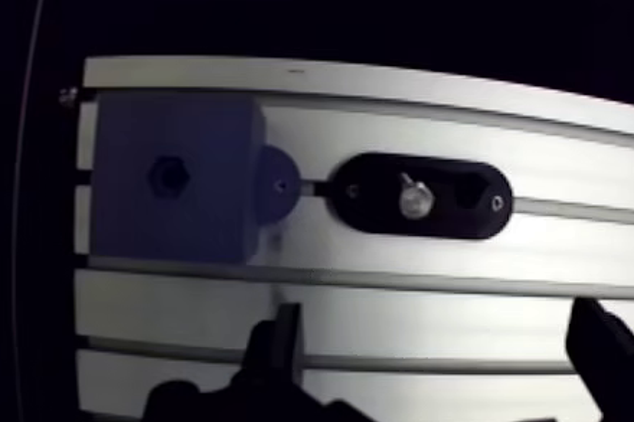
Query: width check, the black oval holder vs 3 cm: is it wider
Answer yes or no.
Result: yes
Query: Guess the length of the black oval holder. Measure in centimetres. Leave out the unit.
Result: 10.7
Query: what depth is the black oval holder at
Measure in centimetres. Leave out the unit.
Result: 26.3
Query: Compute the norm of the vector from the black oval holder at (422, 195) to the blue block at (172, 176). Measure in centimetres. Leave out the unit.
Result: 11.8
